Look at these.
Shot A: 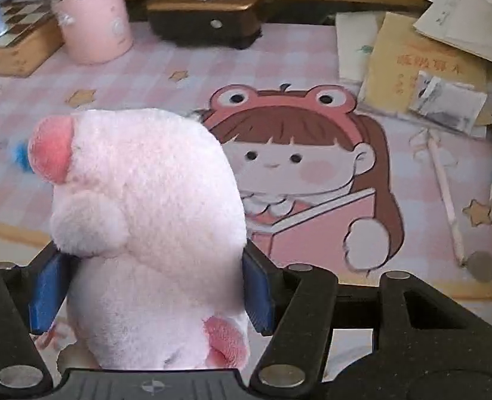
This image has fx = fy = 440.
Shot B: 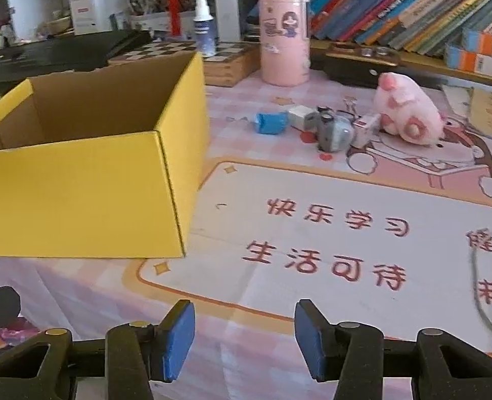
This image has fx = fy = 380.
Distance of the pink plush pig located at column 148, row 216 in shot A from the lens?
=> approximately 4.5 inches
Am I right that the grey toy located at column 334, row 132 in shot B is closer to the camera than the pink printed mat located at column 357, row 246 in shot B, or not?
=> no
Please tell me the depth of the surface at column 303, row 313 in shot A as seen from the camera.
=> approximately 3.2 inches
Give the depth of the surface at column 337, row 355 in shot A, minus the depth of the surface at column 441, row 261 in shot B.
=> -1.7 inches
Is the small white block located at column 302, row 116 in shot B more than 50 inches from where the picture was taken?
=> no
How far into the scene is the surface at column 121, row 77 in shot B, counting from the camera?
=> approximately 16.6 inches
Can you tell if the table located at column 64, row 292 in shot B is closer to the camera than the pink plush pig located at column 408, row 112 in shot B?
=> yes
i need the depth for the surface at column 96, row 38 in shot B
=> approximately 33.0 inches
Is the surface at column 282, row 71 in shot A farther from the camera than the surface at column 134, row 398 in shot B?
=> yes
